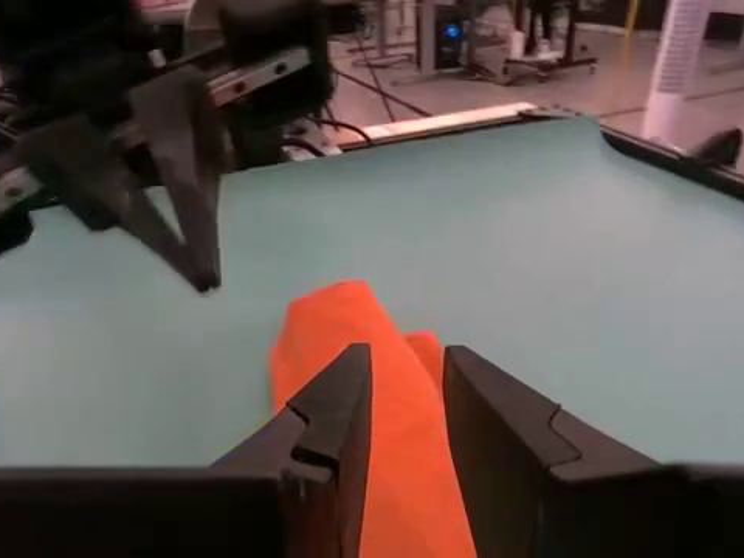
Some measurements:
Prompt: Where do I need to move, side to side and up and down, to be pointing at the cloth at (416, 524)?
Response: right by 1.4 cm, down by 10.4 cm

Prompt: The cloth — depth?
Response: 19.8 cm

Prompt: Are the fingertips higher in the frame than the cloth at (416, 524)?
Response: yes

